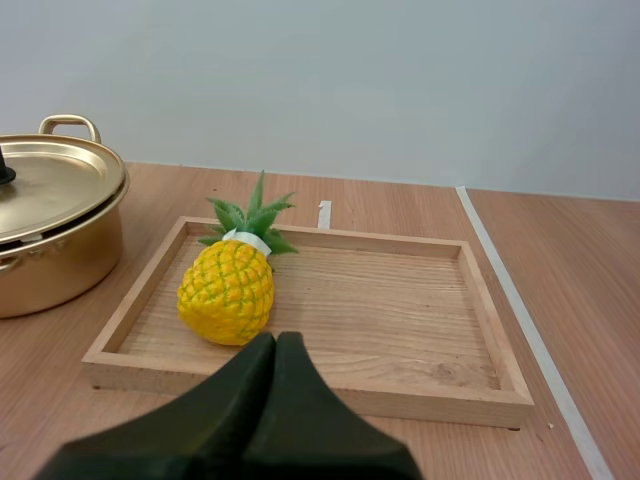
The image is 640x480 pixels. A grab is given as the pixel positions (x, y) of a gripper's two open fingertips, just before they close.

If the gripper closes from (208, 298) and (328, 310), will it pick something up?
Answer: No

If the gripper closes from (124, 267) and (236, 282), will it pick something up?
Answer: No

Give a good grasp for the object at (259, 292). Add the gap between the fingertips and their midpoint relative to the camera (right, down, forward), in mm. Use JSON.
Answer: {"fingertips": [[161, 308], [289, 290]], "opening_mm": 82, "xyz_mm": [-62, 36, 252]}

